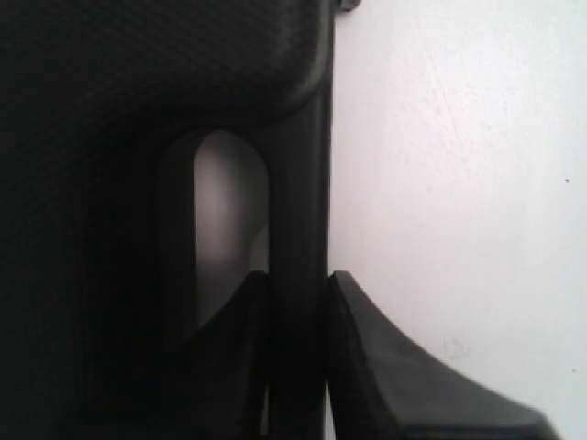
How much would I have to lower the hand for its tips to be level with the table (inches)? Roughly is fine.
1
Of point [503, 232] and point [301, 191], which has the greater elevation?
point [301, 191]
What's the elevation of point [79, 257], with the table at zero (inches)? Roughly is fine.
2
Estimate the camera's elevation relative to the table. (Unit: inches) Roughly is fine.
5
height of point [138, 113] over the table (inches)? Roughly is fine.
2
